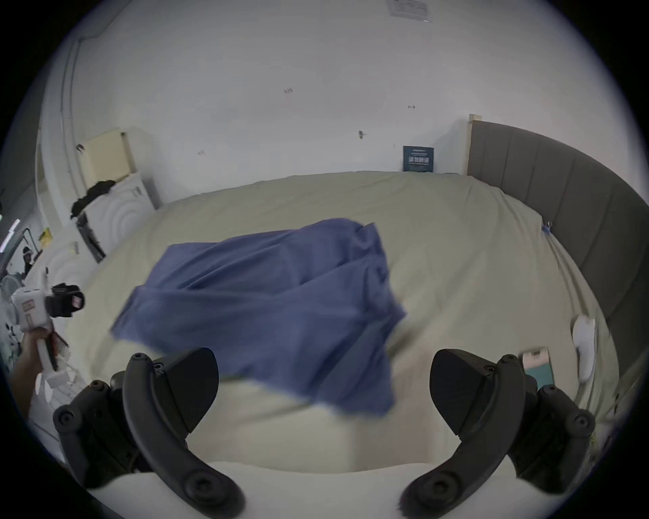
Input: how far away is the spot at x=427, y=320 from the camera in this shot
[1] 24.2 cm
[2] 15.8 cm
Output: [1] 24.2 cm
Input: What is the distance between the camera and the spot at x=453, y=195?
[1] 111.3 cm
[2] 53.3 cm
Output: [2] 53.3 cm
Input: How far from the camera would you say the spot at x=181, y=320 is?
[1] 5.7 cm
[2] 9.5 cm
[3] 26.9 cm
[4] 16.0 cm
Output: [3] 26.9 cm
